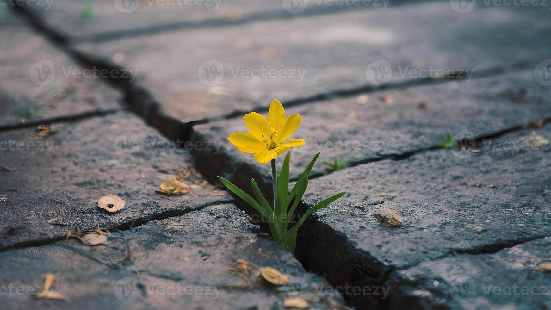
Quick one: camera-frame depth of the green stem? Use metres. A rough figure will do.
I'd say 0.34 m.
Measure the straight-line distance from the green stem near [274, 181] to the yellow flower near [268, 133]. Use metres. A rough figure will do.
~0.03 m
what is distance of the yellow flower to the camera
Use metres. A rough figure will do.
It's about 0.33 m away.
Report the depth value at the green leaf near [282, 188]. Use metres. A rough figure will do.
It's roughly 0.35 m from the lens.
